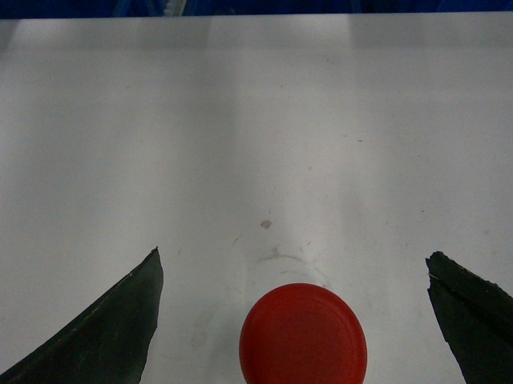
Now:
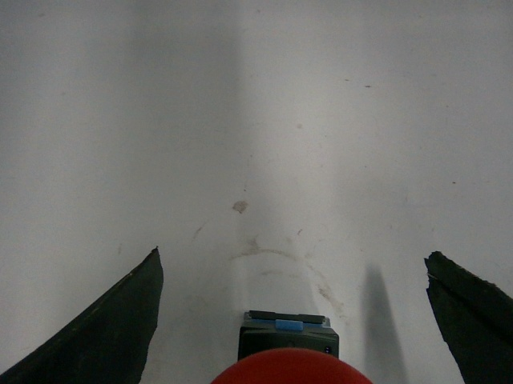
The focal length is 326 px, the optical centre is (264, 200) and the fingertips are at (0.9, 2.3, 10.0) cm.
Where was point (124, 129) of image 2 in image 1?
[183, 167]
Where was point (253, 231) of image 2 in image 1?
[275, 242]
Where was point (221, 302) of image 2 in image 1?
[251, 291]
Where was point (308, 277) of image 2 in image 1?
[314, 275]
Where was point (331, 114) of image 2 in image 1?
[333, 159]
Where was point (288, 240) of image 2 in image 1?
[301, 249]
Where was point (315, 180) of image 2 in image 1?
[321, 206]
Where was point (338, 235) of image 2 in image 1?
[337, 247]
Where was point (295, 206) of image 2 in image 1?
[306, 224]
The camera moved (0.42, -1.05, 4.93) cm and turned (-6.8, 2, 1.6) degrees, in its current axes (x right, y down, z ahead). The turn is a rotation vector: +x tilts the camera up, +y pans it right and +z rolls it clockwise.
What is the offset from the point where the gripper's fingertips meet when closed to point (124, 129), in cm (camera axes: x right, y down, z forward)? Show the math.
In image 1: (183, 167)
Lens distortion: small
Without the rotation = (183, 167) rotated by (6.8, -2, -1.6) degrees = (168, 129)
Parallax in x = 168 - 124 = 44 px
Pixels from centre = 168 - 264 = -96 px
Depth = (focal length * move right - pixels from centre * move ahead) / parallax = (326 * 0.42 - (-96) * 4.93) / 44 = (136.92 - (-473.28)) / 44 = 610.2 / 44 = 13.9 cm
Right of the camera = (x - centre x) * depth / focal length = (124 - 264) * 13.9 / 326 = -6.0 cm
Down from the camera = (y - centre y) * depth / focal length = (129 - 200) * 13.9 / 326 = -3.0 cm
From the fingertips = (right, down, depth) - fingertips = (-6.0, -3.0, 13.9) - (0.9, 2.3, 10.0) = (-6.9, -5.3, 3.9) cm
Between the fingers? no
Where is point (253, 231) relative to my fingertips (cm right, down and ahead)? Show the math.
In image 1: (275, 242)
Lens distortion: small
Without the rotation = (275, 242) rotated by (6.8, -2, -1.6) degrees = (264, 203)
Parallax in y = 203 - 231 = -28 px
Pixels from centre = 203 - 200 = 3 px
Depth = (focal length * move down - pixels from centre * move ahead) / parallax = (326 * (-1.05) - 3 * 4.93) / (-28) = (-342.3 - 14.79) / (-28) = -357.09 / (-28) = 12.8 cm
Right of the camera = (x - centre x) * depth / focal length = (253 - 264) * 12.8 / 326 = -0.4 cm
Down from the camera = (y - centre y) * depth / focal length = (231 - 200) * 12.8 / 326 = 1.2 cm
From the fingertips = (right, down, depth) - fingertips = (-0.4, 1.2, 12.8) - (0.9, 2.3, 10.0) = (-1.3, -1.1, 2.8) cm
Between the fingers? no
